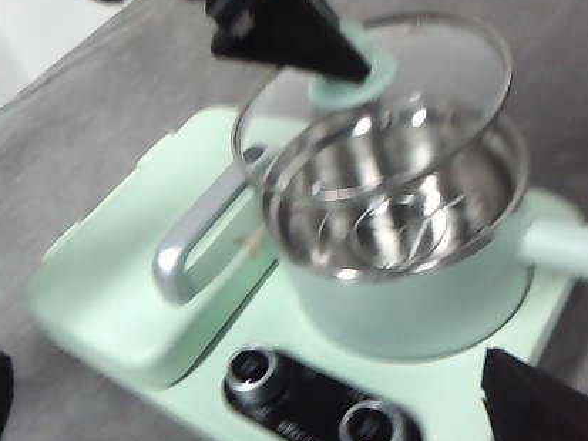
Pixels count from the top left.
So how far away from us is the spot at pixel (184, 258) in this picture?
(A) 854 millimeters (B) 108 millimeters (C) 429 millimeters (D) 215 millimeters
(C)
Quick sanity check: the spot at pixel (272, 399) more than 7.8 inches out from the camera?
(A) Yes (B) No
(A)
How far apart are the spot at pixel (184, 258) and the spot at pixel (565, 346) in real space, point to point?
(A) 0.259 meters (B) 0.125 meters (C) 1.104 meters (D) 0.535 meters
(A)
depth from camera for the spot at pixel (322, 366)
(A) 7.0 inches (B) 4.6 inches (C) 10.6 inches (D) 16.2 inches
(D)
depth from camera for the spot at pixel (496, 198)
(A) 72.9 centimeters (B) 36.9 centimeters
(B)
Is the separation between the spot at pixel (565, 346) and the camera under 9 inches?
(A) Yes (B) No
(B)
